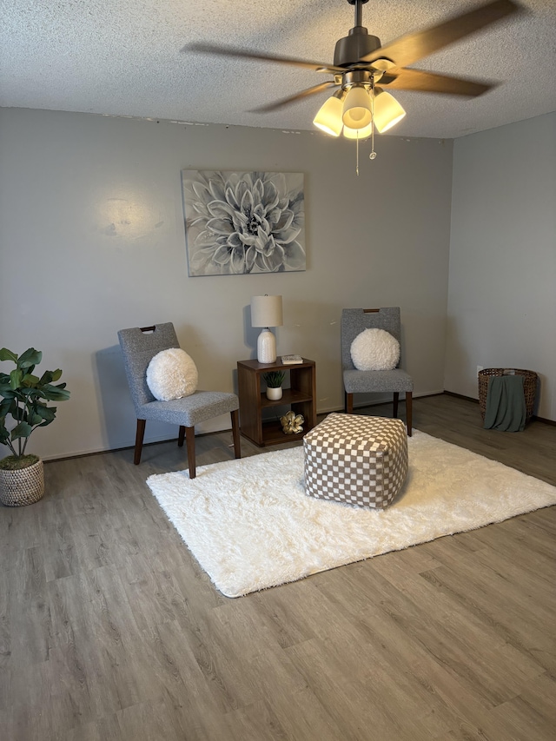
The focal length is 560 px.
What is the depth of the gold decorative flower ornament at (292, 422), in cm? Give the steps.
Endpoints: (279, 421), (304, 421)
Real span ~ 19.4 cm
Span in pixels = 304 - 279 = 25 px
Distance = focal length * real span / span in pixels = 560 * 19.4 / 25 = 434.6 cm
